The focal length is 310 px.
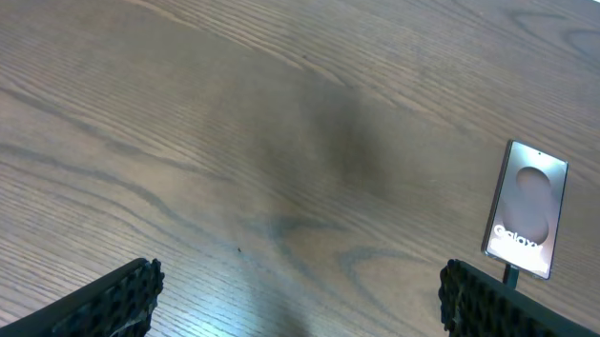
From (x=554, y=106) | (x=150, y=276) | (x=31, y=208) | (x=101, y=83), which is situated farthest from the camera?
(x=554, y=106)

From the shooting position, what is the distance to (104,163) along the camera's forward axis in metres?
0.361

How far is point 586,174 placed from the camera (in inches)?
16.06

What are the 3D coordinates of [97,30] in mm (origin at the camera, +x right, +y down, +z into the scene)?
(-276, -188, 419)

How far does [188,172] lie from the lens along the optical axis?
14.37 inches

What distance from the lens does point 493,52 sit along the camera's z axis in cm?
46.8

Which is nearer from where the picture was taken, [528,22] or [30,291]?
[30,291]

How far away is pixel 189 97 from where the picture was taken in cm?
39.7

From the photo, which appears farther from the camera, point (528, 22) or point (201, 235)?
point (528, 22)

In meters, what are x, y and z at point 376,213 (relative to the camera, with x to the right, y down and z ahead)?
(0.091, 0.054, 0.368)

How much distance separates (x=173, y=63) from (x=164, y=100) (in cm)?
5.7

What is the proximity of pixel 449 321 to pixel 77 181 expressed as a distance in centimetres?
39.6

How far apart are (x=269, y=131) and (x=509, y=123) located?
0.333 metres

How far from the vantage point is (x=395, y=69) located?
0.440m

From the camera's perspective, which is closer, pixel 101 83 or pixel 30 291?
pixel 30 291

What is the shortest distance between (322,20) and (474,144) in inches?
10.93

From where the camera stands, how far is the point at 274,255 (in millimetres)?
343

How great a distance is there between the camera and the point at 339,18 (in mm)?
462

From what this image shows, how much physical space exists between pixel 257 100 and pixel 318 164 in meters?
0.116

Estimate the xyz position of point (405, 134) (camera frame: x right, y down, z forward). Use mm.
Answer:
(139, -45, 407)

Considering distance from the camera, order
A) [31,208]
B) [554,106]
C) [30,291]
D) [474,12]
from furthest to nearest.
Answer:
[474,12], [554,106], [31,208], [30,291]

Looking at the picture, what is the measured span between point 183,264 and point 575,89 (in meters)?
0.596

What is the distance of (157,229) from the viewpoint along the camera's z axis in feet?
1.120
